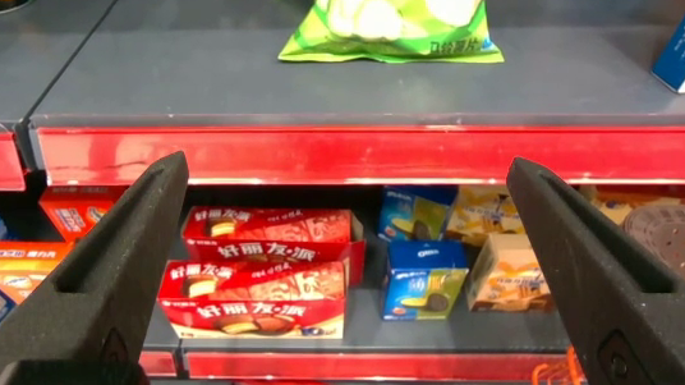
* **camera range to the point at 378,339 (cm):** 58.0
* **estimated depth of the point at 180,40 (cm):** 34.7
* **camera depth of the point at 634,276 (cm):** 8.5
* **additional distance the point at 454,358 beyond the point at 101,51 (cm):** 25.1
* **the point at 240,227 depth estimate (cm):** 52.3
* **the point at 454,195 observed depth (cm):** 57.0
